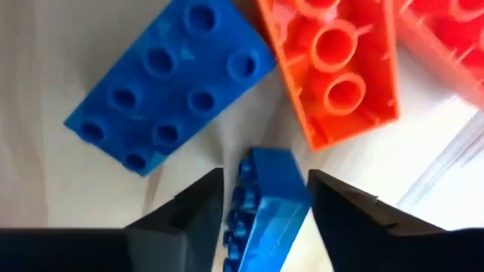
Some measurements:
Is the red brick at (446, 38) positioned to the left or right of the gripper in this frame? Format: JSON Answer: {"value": "right"}
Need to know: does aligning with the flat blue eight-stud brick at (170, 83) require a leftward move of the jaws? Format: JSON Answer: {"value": true}
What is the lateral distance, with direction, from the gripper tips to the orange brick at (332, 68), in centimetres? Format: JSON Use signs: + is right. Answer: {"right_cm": 1.4}
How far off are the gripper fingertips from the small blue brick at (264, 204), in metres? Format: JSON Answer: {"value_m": 0.027}
